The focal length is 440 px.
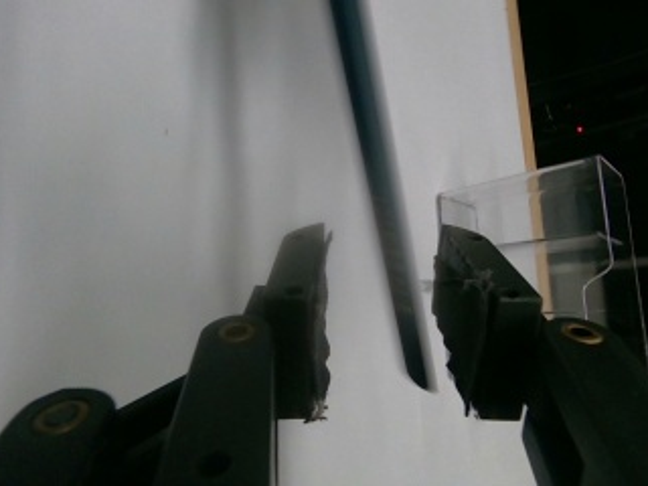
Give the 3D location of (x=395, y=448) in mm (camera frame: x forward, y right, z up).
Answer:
(237, 39, -111)

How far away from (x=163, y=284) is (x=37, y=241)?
0.041 meters

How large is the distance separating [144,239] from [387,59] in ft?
0.654

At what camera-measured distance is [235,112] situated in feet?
0.627

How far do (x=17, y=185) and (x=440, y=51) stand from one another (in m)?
0.303

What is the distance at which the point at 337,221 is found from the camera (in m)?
0.227

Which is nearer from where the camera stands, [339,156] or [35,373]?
[35,373]

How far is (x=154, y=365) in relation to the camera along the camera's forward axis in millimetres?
153

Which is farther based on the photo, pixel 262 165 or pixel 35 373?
pixel 262 165

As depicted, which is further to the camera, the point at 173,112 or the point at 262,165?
the point at 262,165

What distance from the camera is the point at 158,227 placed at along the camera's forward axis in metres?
0.161

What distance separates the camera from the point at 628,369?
0.064 meters

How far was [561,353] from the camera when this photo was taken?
0.068 meters

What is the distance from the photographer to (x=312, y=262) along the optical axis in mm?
92

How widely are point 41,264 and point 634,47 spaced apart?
1564mm

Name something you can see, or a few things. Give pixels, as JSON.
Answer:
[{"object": "handle", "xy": [385, 203]}]

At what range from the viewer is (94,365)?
0.460ft

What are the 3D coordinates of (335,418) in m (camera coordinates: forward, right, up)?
(0.208, 0.005, -0.083)
